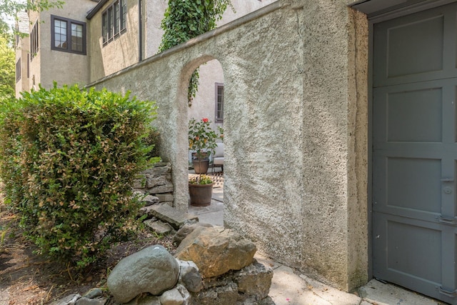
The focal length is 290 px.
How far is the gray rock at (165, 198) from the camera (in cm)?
500.0
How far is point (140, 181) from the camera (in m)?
2.453
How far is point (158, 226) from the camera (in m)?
3.217
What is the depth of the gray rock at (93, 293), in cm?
184.4
